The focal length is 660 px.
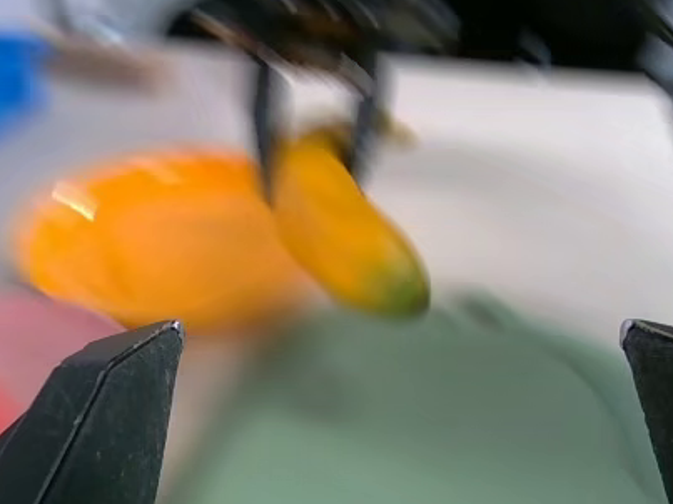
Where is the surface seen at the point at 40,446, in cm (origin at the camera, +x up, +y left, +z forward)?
(-1.9, 3.0, 6.5)

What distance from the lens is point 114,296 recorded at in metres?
0.379

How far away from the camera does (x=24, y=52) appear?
0.599 meters

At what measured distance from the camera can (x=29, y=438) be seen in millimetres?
66

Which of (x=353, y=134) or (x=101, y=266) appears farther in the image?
(x=101, y=266)

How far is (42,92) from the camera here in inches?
26.50

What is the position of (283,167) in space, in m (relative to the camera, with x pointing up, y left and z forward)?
(0.038, 0.024, 0.302)

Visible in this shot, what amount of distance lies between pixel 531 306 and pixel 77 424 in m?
0.344

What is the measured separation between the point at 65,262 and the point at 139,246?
0.159ft

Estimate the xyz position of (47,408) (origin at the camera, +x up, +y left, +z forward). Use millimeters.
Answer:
(-17, 31, 70)

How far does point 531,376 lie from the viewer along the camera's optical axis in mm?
324

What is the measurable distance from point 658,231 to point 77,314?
383mm

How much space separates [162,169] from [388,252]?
10.35 inches

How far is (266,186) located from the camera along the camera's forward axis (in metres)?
0.313

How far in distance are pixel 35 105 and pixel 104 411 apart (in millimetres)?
634

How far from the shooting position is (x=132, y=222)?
0.450 metres

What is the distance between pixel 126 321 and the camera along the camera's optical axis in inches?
13.77

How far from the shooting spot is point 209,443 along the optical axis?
29.2 centimetres

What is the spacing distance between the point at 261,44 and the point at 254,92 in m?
0.027
